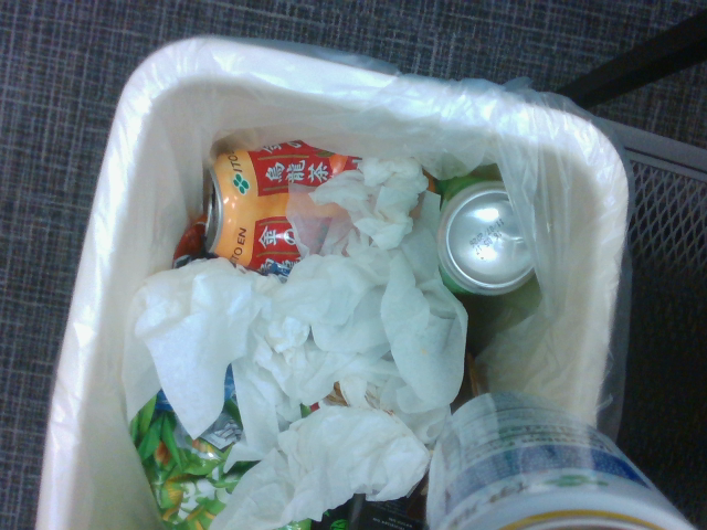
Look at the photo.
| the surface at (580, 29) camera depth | 66 cm |
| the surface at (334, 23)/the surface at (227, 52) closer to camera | The surface at (227, 52) |
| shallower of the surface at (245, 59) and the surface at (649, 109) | The surface at (245, 59) |
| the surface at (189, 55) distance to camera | 31 cm |
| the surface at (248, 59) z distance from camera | 31 cm |
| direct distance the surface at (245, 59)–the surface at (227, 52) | 1 cm |
